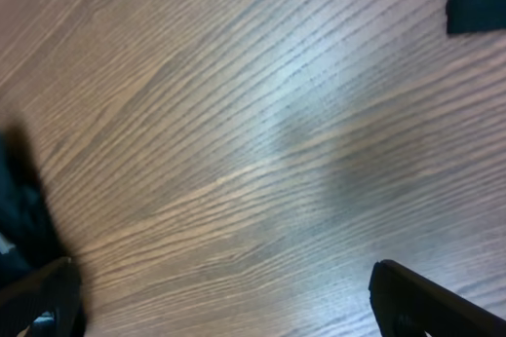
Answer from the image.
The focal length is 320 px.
(1) how far ahead along the gripper direction is the black fabric located at 486,9
Solution: Roughly 16.3 centimetres ahead of the tips.
(2) What translation, sideways and vertical only, points the jaws at the black fabric located at 486,9?
Solution: Jog 17.5 centimetres right and 7.6 centimetres up.
